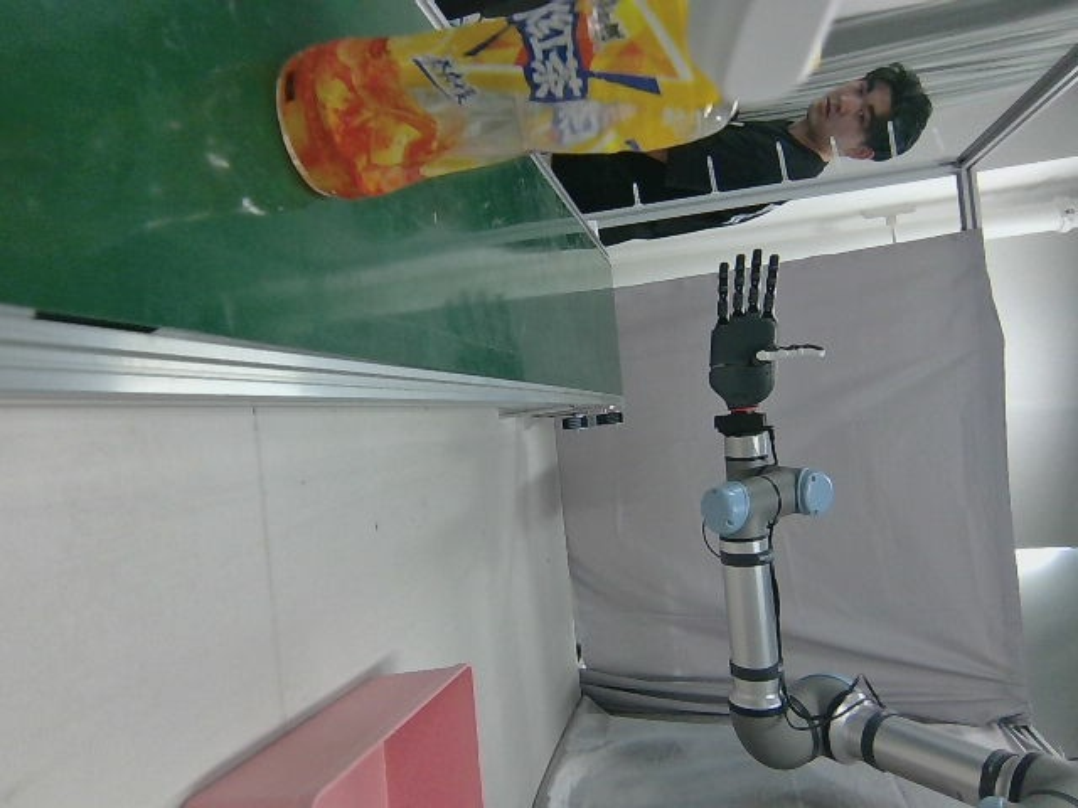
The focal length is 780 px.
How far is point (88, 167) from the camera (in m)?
0.22
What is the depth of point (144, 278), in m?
0.23
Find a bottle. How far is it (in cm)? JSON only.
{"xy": [507, 86], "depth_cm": 30.5}
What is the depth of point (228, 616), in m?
0.58
